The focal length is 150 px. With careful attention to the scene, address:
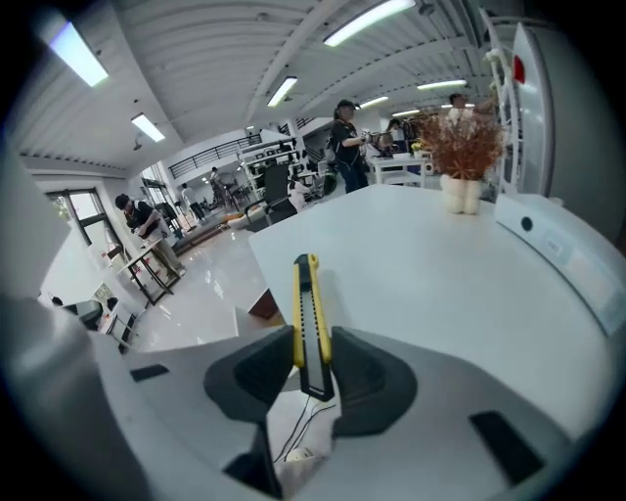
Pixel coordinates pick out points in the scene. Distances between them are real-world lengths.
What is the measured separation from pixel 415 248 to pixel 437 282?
0.080 metres

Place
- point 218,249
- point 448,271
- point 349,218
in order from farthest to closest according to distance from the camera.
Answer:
point 218,249 → point 349,218 → point 448,271

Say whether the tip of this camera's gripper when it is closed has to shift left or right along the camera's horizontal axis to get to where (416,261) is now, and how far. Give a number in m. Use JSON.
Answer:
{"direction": "right", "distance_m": 0.161}

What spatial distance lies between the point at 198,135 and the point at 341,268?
5113 mm

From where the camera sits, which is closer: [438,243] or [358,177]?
[438,243]

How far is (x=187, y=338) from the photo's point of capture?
1027mm

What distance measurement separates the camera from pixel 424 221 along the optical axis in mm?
283

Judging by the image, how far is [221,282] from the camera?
1663mm

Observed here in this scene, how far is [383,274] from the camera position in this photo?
0.658 ft

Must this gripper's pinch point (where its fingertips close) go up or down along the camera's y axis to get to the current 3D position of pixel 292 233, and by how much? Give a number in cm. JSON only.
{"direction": "up", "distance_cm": 10.6}

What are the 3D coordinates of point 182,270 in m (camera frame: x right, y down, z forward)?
(-2.483, 0.327, 2.200)

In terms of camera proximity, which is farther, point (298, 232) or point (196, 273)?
point (196, 273)

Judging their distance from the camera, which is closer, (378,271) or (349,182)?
(378,271)

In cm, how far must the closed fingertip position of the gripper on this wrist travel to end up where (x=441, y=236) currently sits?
28.5

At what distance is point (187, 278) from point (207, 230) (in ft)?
7.043

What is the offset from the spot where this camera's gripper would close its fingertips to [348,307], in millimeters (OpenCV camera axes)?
(48, 14, 67)

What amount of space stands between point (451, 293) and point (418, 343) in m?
0.083

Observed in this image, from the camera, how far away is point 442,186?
28.6 centimetres

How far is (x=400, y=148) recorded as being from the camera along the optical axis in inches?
59.32

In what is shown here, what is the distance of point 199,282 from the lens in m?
1.801

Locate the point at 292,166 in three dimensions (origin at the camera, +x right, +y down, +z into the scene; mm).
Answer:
(-709, -2703, 4223)

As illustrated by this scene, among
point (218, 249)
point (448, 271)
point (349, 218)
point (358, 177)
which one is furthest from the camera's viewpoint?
point (218, 249)

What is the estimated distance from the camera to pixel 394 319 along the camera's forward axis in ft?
0.473

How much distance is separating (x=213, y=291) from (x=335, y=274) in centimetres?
188.0

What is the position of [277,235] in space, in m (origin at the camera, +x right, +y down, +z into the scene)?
(-0.109, -0.050, 0.412)

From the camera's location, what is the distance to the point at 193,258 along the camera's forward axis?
2637 millimetres

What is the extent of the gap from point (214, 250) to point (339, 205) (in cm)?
300.5
